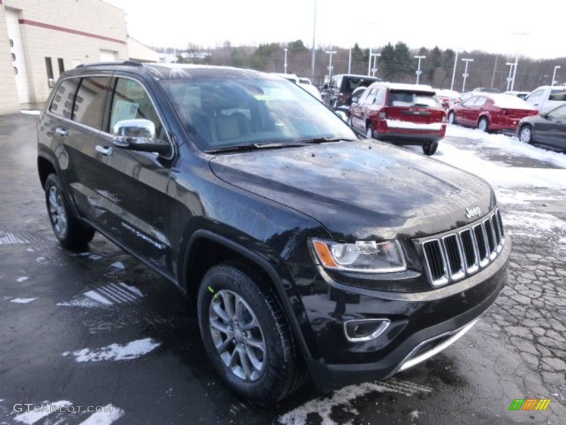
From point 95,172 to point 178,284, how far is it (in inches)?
57.6

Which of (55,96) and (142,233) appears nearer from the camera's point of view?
(142,233)

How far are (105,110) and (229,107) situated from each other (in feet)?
3.92

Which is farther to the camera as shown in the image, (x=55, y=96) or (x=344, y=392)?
(x=55, y=96)

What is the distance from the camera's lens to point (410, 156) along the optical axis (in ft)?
10.8

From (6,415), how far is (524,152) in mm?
12939

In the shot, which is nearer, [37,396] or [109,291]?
[37,396]

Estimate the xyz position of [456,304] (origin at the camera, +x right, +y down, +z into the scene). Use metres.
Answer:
(0.88, 0.46, 2.24)

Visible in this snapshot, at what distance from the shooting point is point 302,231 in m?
2.11

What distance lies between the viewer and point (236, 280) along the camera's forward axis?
2.40 meters

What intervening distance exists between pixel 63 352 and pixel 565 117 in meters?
12.7

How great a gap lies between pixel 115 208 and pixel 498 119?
50.9ft

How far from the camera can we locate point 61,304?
12.2ft

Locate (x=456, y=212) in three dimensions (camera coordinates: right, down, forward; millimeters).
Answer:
(924, -1, 2348)

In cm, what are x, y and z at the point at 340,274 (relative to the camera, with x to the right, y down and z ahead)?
(27, 29, 205)

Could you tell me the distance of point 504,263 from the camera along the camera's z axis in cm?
266

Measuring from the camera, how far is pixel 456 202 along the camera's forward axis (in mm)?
2416

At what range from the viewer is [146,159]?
122 inches

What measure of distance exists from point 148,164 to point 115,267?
1788 mm

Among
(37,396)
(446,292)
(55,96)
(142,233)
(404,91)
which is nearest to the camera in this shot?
(446,292)

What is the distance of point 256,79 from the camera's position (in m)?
3.85

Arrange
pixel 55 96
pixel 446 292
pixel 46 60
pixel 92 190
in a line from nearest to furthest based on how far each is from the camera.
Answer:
pixel 446 292 < pixel 92 190 < pixel 55 96 < pixel 46 60

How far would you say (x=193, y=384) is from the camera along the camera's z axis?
275 centimetres
